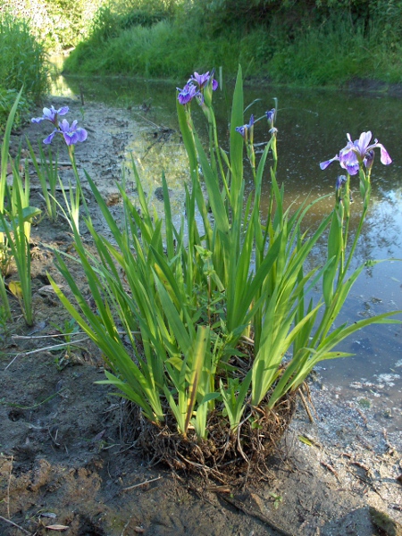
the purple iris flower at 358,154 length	0.12 m
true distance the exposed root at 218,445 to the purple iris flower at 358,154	0.60 m
